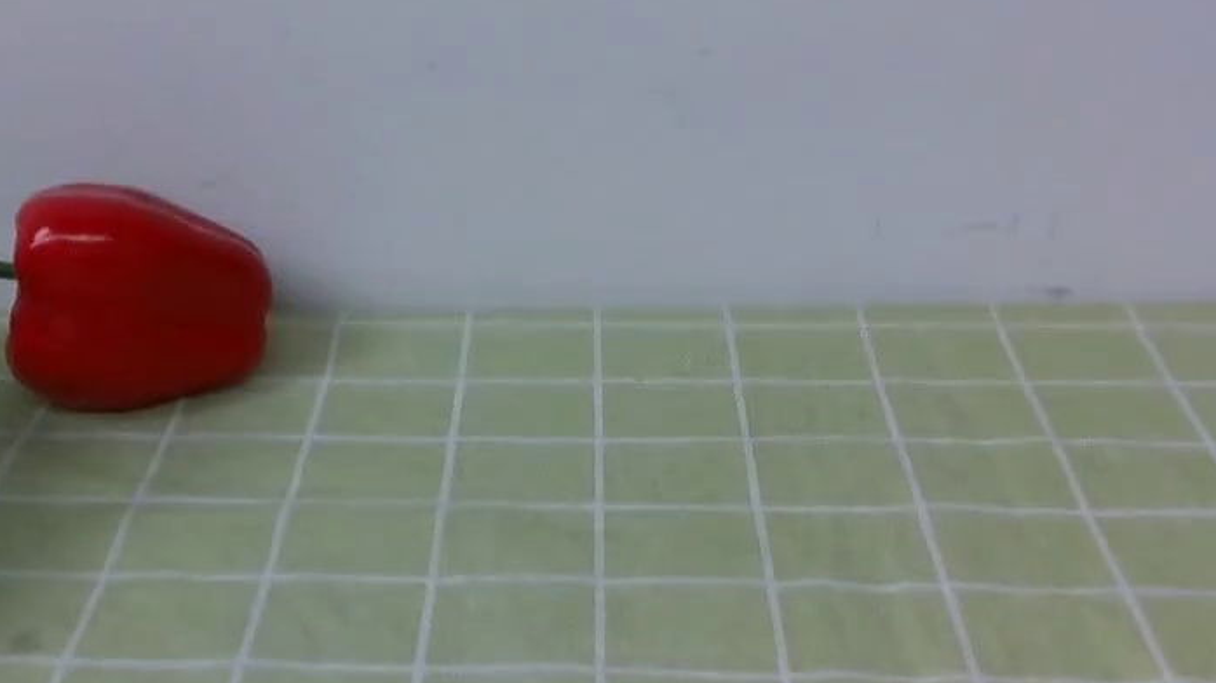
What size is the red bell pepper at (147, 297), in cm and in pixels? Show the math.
Real size ≈ 8.5 cm
Endpoints: (16, 297), (270, 297)
Size in pixels = 270 − 16 = 254 px
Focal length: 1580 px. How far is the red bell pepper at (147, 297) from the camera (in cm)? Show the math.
Depth = focal length × real size / size in pixels = 1580 × 8.5 / 254 = 52.9 cm
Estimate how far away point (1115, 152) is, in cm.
51.8
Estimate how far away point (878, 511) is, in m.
0.42
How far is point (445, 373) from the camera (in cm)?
51.4
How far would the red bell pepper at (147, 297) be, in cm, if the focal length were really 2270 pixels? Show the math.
Depth = focal length × real size / size in pixels = 2270 × 8.5 / 254 = 76.0 cm
